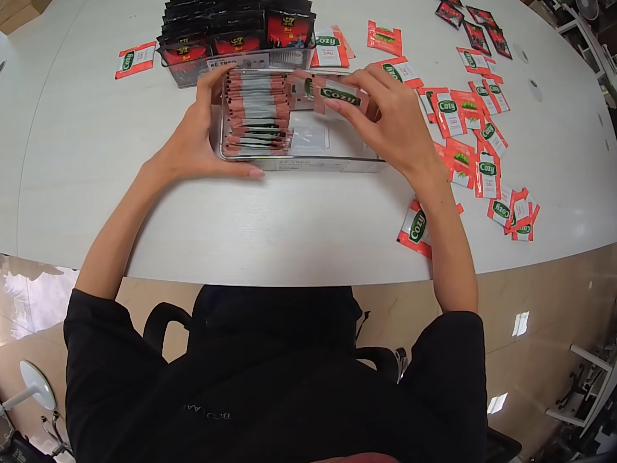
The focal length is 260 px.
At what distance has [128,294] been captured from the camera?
94.4 cm

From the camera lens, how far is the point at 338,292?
0.602 metres

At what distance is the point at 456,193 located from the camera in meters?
0.375

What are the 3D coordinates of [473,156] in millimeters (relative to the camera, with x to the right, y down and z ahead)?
(289, -123, 377)

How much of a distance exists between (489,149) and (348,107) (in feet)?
1.019

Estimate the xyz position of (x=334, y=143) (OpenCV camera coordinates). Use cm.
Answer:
(3.8, -12.1, 35.0)

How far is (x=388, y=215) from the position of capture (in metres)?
0.359

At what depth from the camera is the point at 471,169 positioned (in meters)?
0.376

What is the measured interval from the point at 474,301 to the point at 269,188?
338 millimetres

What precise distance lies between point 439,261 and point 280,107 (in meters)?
0.280

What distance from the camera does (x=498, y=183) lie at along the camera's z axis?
0.380 m

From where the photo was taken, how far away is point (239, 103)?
0.839ft

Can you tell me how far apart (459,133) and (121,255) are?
55.0 centimetres

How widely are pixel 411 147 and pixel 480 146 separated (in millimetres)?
249

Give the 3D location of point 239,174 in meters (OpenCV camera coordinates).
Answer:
(-0.078, -0.065, 0.287)

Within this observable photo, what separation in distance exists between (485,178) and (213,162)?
431 mm

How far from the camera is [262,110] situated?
26.2 cm

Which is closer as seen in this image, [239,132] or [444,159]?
[239,132]

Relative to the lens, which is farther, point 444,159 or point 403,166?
point 444,159

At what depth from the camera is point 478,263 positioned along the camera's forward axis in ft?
1.249
